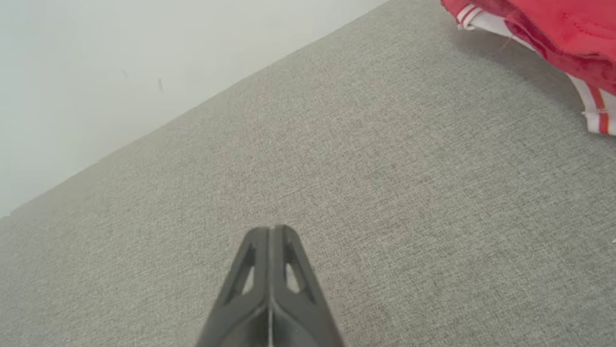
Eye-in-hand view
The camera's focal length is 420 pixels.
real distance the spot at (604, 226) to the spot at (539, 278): 3.3cm
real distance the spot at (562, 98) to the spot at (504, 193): 6.7cm
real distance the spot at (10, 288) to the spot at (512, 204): 34.2cm
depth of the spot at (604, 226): 16.3cm
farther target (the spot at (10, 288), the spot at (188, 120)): the spot at (188, 120)
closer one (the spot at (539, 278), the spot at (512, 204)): the spot at (539, 278)
